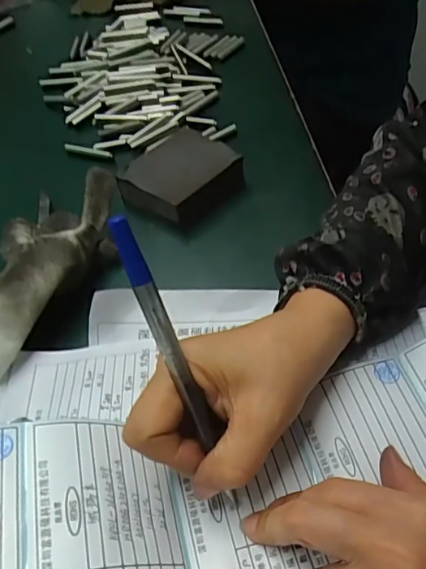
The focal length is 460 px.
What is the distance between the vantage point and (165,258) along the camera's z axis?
1.224ft

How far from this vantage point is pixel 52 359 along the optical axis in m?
0.299

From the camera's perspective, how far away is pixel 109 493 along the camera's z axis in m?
0.201

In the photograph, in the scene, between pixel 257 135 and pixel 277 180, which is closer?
pixel 277 180

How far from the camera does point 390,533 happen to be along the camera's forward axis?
14.8 cm

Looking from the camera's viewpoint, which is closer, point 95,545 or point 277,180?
point 95,545

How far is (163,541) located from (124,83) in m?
0.436

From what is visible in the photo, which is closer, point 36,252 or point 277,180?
point 36,252

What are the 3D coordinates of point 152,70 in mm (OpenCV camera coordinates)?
(-54, -198, 519)

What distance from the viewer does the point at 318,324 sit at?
22.6 cm

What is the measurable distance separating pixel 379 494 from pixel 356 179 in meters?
0.189

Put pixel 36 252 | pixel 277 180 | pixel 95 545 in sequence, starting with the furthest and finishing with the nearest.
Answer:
pixel 277 180 > pixel 36 252 > pixel 95 545

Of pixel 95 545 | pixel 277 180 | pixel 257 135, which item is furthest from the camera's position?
pixel 257 135

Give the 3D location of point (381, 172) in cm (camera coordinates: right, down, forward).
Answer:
(10.1, -6.2, 28.6)

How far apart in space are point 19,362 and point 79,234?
0.308 feet

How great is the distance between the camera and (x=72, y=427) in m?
0.224

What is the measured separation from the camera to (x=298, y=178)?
410mm

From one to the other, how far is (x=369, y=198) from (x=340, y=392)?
11.4cm

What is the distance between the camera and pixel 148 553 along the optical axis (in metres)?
0.189

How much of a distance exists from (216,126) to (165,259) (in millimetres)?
156

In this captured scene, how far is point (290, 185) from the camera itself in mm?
406

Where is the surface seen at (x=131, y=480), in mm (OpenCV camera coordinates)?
(-39, 95, 213)

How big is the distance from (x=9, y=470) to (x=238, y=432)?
0.335ft
